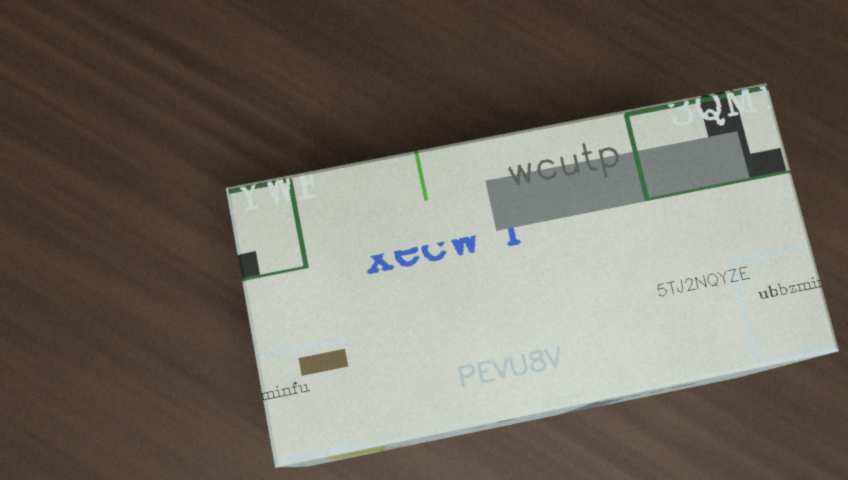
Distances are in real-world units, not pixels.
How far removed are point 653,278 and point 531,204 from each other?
3.0cm

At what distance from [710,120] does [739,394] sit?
0.323 ft

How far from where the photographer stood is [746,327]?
0.241 m

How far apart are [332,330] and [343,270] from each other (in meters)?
0.013

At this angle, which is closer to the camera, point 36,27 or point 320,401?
point 320,401

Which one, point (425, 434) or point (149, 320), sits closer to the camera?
point (425, 434)

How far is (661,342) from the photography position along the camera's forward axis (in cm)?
24.0

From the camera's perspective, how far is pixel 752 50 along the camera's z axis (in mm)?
335

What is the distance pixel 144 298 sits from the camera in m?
0.319

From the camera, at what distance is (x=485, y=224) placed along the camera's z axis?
24.5cm

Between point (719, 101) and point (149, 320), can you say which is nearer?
point (719, 101)

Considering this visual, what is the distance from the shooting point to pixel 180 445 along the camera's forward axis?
312mm

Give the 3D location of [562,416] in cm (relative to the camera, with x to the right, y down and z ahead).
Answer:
(3.8, 4.8, 31.4)

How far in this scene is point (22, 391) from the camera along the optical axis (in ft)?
1.030

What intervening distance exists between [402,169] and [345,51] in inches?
3.82

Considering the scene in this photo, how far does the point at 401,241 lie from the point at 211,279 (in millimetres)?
95

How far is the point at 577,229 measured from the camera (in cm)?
24.5

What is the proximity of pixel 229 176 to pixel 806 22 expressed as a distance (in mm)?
173

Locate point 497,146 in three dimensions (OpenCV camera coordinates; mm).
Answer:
(16, -20, 248)

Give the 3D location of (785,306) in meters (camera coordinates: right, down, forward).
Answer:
(0.076, 0.014, 0.242)

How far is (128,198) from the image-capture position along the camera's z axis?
0.324 m
